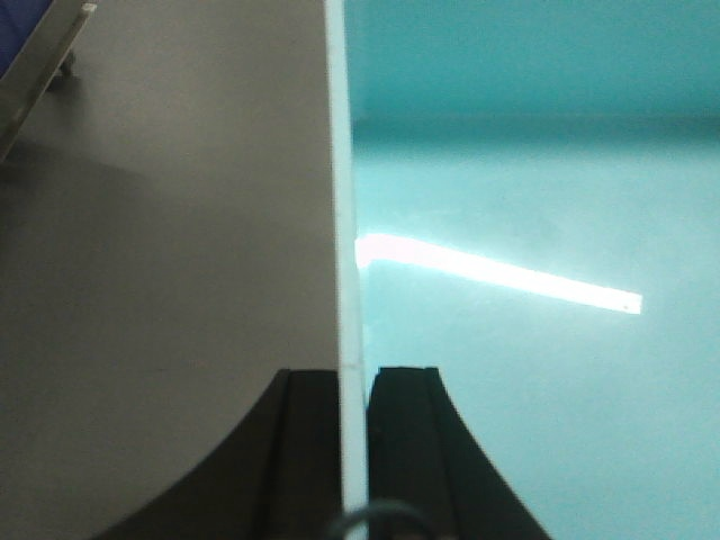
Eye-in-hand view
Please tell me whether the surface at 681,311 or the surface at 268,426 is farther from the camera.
The surface at 681,311.

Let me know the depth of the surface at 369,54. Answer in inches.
8.5 inches.

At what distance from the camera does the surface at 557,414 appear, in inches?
7.8 inches.

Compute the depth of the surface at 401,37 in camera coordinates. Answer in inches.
8.3 inches.

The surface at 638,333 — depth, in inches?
8.2 inches.

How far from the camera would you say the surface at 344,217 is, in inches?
4.3 inches.

